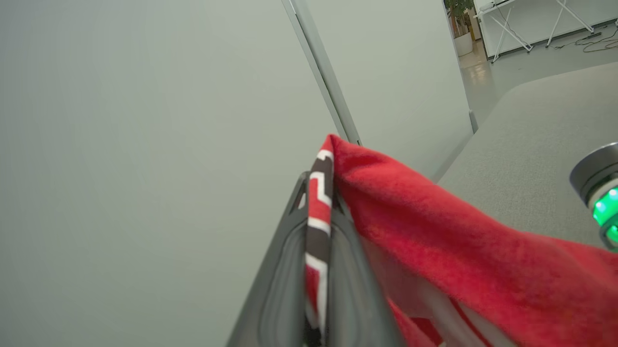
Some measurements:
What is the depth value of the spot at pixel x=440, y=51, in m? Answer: 1.112 m.
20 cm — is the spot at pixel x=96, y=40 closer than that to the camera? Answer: No.
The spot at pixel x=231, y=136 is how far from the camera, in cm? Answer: 53.8 cm.
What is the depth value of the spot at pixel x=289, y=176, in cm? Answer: 63.0 cm.
